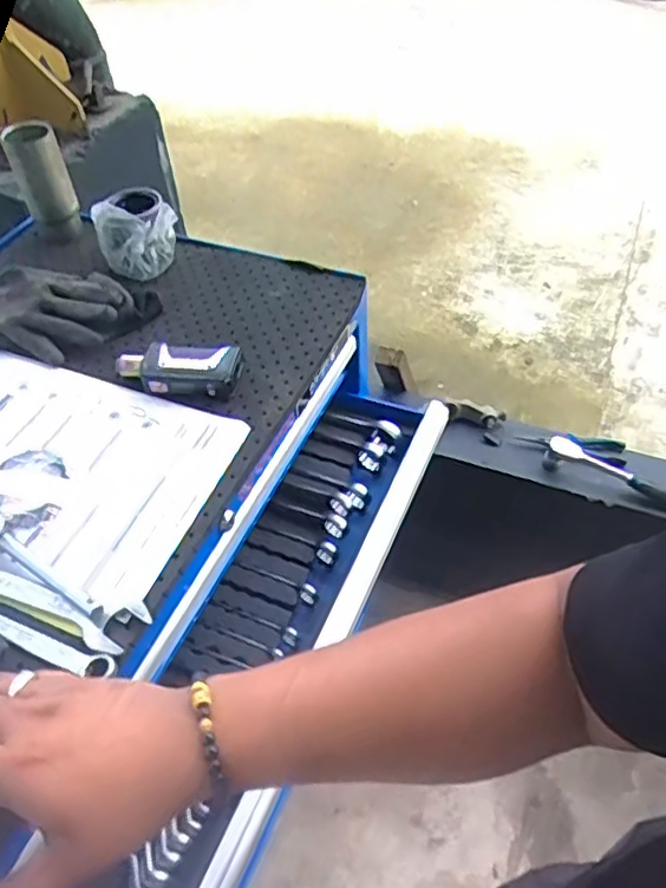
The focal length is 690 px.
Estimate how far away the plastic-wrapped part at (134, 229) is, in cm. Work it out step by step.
Edge pixels: (135, 187), (135, 281)
Actual span ≈ 11.0 cm
Span in pixels = 281 - 187 = 94 px
Depth = focal length · actual span / span in pixels = 690 · 11.0 / 94 = 80.7 cm
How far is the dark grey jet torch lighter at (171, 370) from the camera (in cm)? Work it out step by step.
Edge pixels: (115, 368), (240, 373)
Actual span ≈ 12.4 cm
Span in pixels = √((240 - 115)² + (373 - 368)²) = 125 px
Depth = focal length · actual span / span in pixels = 690 · 12.4 / 125 = 68.4 cm
